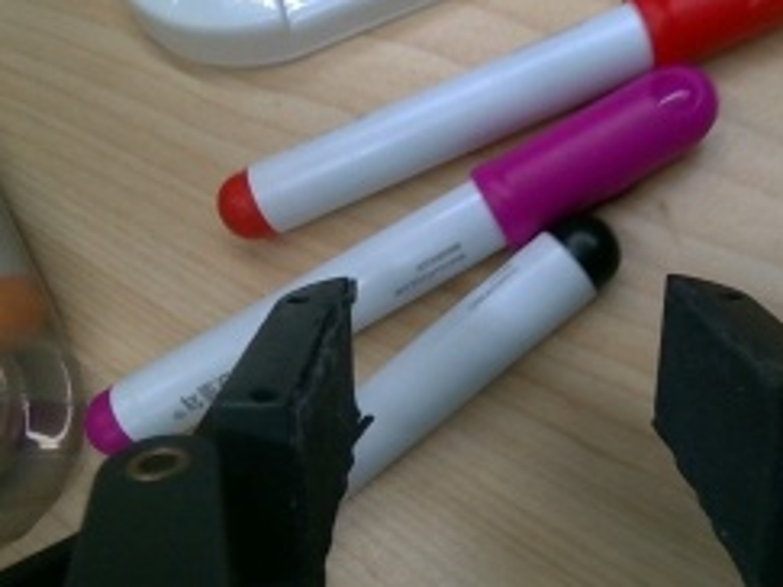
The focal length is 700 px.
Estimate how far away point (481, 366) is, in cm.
12.7
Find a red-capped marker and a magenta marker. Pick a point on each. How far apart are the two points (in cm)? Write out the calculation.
Red-capped marker: at (691, 14), depth ≈ 13.0 cm
Magenta marker: at (581, 162), depth ≈ 12.9 cm
Offset across the image ≈ 3.5 cm
Depth offset = 13.0 - 12.9 = 0.1 cm
Straight-line distance = sqrt(offset across the image^2 + depth offset^2) = sqrt(3.5^2 + 0.1^2) = 3.5 cm
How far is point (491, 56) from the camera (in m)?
0.15
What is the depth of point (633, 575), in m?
0.12
